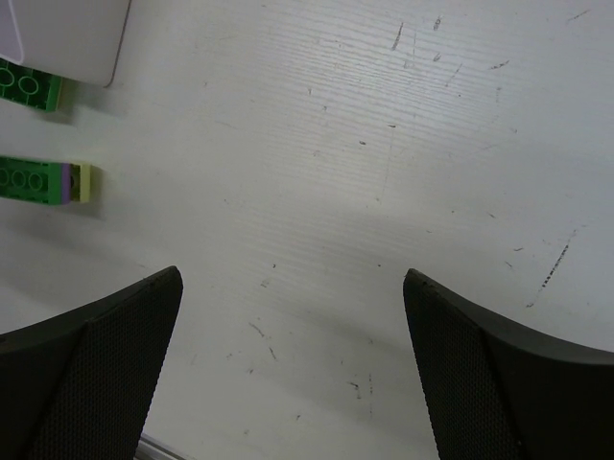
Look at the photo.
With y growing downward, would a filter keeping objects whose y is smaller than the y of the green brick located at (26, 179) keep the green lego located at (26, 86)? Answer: yes
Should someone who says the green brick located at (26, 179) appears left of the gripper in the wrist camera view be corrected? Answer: no
